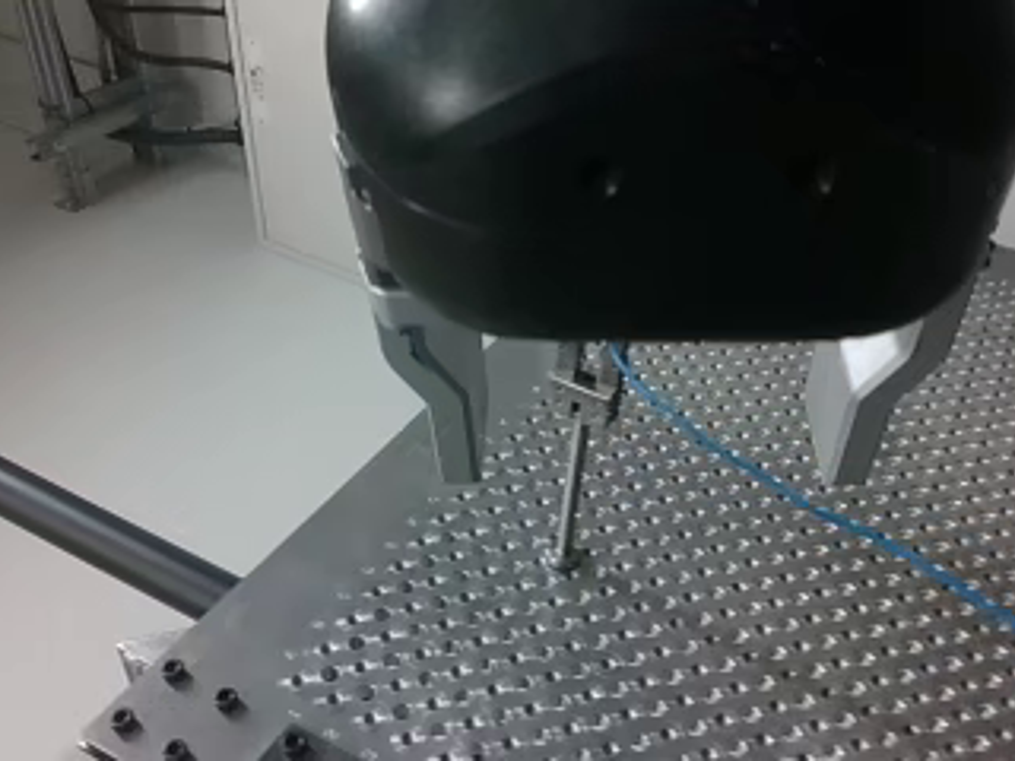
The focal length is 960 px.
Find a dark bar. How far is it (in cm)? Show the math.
Position in the image: (93, 534)
Edge pixels: (44, 538), (67, 493)
Span in pixels = sqrt((67 - 44)**2 + (538 - 493)**2) = 51 px
Actual span ~ 2.8 cm
Depth = focal length * actual span / span in pixels = 960 * 2.8 / 51 = 52.7 cm
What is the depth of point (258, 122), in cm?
178.5
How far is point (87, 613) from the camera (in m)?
1.303
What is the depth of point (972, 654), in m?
0.497
